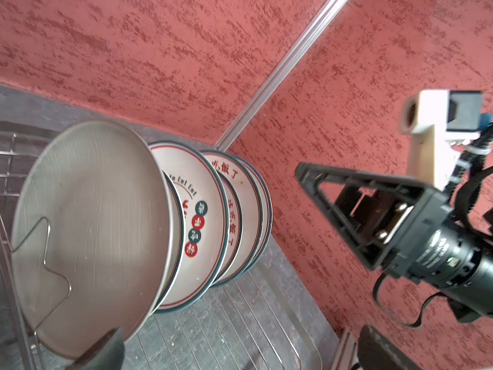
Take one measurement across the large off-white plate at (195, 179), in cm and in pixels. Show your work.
Physical size: about 16.8 cm
Edges: (187, 146), (194, 300)
Size in the image = sqrt((194 - 187)^2 + (300 - 146)^2) = 154 px
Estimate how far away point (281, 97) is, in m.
0.823
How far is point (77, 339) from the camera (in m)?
0.202
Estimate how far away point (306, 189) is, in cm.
18.2
